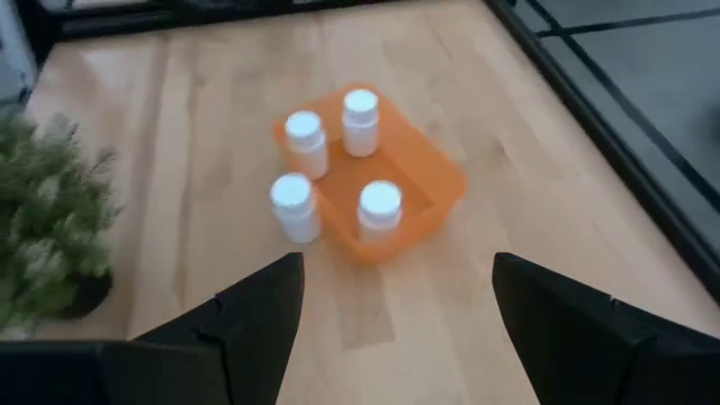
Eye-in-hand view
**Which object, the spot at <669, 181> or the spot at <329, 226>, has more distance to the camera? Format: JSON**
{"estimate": "spot at <669, 181>"}

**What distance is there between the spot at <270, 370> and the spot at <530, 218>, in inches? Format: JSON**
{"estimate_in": 14.7}

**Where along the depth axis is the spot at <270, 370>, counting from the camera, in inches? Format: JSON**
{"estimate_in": 3.1}

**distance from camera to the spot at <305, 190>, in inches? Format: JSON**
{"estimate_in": 13.0}

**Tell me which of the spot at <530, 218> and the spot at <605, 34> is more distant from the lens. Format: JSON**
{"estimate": "spot at <605, 34>"}

